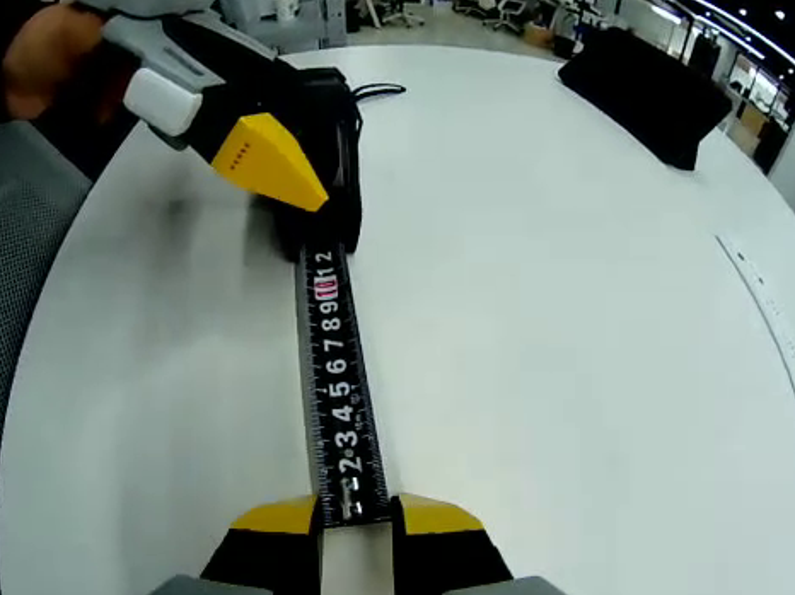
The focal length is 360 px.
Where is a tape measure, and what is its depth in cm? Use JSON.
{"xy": [342, 435], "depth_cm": 12.6}
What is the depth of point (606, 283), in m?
0.172
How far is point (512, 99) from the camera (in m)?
0.308
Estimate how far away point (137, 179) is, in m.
0.259
